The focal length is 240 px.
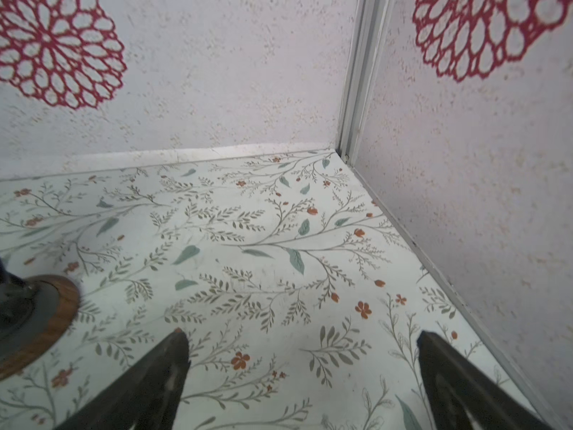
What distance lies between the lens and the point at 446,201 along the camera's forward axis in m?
0.31

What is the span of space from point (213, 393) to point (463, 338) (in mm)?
236

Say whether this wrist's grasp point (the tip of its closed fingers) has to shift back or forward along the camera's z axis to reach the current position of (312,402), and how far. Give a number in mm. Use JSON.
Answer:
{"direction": "forward", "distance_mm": 100}

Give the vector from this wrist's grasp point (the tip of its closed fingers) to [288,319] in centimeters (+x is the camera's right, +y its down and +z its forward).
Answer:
(-0.4, 4.9, 14.7)

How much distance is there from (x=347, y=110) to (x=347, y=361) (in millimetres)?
421

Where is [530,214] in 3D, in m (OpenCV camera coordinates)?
(0.245, 0.000, 0.221)

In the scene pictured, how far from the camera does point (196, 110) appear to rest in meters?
0.43

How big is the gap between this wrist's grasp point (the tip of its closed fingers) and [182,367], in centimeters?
4.6

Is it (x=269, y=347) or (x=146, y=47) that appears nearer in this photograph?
(x=269, y=347)

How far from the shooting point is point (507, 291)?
25.3 cm

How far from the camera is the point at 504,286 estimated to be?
0.837 ft

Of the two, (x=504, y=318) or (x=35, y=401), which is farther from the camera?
(x=504, y=318)

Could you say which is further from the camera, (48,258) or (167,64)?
(167,64)

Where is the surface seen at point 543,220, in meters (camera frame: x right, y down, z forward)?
(0.248, 0.005, 0.212)

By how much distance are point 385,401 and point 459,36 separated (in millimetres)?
368

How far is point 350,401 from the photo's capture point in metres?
0.20

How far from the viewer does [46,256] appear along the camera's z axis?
291 mm

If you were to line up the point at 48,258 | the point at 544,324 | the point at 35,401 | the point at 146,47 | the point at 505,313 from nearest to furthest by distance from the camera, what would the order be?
1. the point at 35,401
2. the point at 544,324
3. the point at 505,313
4. the point at 48,258
5. the point at 146,47

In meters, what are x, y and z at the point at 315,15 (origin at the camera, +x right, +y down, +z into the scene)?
(0.049, -0.306, 0.381)

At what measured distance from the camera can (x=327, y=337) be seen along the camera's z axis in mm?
230

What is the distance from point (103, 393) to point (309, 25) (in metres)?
0.47

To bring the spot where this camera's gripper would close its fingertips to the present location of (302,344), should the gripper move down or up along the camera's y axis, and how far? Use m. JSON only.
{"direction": "down", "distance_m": 0.065}

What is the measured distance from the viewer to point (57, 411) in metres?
0.19

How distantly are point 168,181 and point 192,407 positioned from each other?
29.9 centimetres

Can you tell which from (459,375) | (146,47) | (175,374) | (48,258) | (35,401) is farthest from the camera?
(146,47)

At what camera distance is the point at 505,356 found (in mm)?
262

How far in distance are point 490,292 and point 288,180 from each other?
0.31 meters
